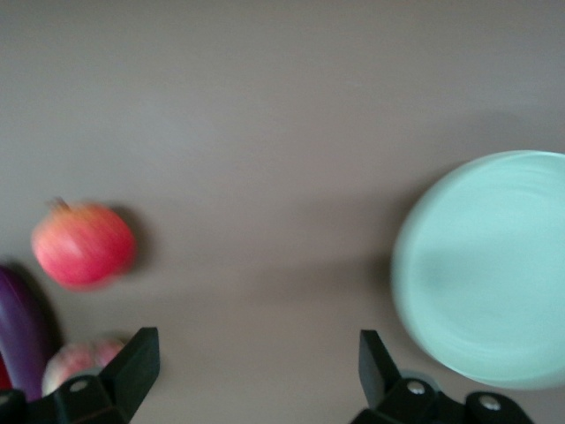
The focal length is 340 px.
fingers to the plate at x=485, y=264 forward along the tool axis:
160 millimeters
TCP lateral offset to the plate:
206 millimeters to the right
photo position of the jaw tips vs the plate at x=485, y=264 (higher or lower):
lower
